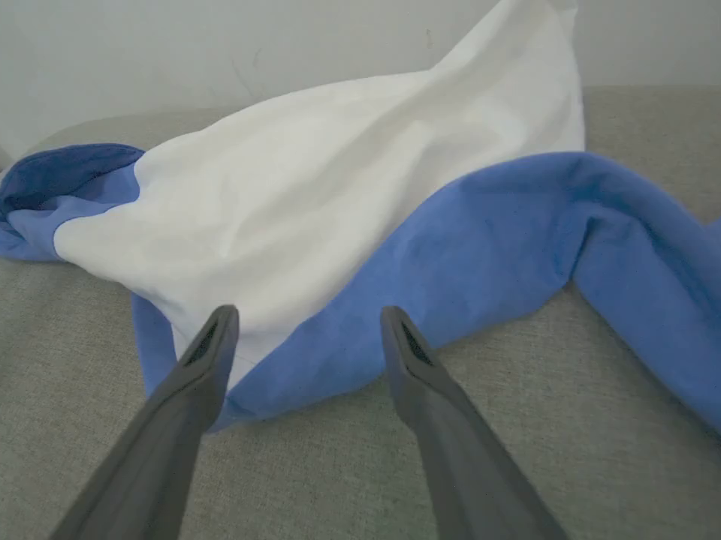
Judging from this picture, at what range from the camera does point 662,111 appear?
0.28 meters

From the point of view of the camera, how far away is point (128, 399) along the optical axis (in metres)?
0.17

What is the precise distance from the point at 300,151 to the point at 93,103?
1.999 ft

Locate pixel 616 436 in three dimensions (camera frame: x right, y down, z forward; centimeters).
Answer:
(9.1, 6.0, 13.7)

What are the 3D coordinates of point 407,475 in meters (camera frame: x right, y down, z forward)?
(0.018, 0.076, 0.134)

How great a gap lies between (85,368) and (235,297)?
0.333 feet

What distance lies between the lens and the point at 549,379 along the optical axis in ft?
0.51

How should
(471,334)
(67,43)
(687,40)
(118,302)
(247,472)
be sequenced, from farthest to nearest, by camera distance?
1. (67,43)
2. (687,40)
3. (118,302)
4. (471,334)
5. (247,472)

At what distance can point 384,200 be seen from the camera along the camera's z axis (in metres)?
0.20

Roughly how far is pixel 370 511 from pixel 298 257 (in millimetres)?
115

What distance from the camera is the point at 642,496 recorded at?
12.4cm

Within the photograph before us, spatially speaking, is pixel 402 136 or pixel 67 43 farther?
pixel 67 43

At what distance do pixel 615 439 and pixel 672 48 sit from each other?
0.45 meters

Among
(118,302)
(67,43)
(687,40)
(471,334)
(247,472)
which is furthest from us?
(67,43)

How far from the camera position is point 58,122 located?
0.65m

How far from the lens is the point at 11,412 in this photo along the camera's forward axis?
0.571 ft

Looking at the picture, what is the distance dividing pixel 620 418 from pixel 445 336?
68mm

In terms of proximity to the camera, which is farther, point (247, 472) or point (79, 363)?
point (79, 363)

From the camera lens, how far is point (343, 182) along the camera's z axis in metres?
0.21

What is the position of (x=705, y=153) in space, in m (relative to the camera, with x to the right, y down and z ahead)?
(0.201, -0.068, 0.238)

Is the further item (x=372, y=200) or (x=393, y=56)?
(x=393, y=56)

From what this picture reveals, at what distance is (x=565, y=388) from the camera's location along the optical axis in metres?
0.15
